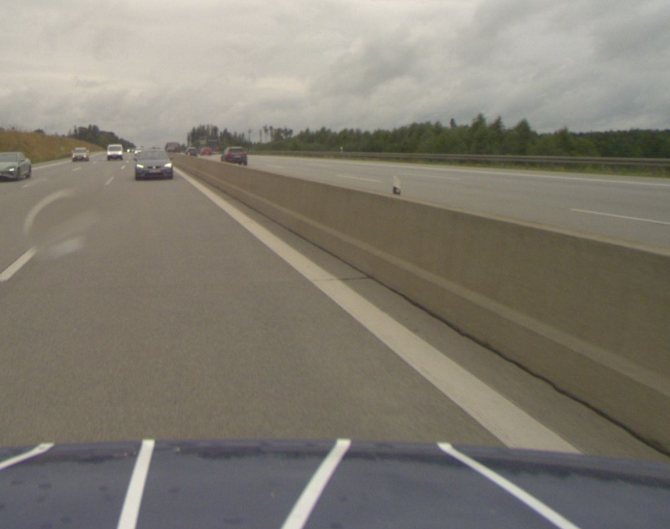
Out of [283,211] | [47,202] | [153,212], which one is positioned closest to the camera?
[283,211]

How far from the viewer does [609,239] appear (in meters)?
12.6

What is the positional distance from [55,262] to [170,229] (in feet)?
11.0

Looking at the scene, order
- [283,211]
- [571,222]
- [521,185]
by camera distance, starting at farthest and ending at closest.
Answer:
[521,185], [571,222], [283,211]

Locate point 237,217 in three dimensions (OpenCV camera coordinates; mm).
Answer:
(-2154, -964, 12734)

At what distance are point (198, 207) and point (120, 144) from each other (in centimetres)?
5656

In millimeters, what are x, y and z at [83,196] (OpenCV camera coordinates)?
(-8185, -2017, 17696)

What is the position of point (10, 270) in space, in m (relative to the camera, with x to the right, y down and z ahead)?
(-4.37, 0.21, 7.17)

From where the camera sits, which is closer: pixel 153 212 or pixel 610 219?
pixel 153 212

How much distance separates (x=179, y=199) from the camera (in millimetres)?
16631

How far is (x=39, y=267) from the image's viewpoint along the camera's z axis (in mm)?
7411

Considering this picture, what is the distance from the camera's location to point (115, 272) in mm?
7333

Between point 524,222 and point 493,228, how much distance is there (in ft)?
3.87

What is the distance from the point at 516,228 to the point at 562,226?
98 centimetres

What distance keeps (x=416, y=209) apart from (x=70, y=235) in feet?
32.4

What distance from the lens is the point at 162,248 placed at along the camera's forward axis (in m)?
9.02

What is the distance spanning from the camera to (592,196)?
20.6m

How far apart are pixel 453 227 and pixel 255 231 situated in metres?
4.93

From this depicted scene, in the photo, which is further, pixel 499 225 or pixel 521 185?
pixel 521 185

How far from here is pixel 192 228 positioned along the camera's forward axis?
11232mm

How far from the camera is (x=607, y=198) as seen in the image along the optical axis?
19.9 m

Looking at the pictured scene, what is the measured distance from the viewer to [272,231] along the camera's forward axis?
1082 cm

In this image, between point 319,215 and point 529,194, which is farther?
point 529,194
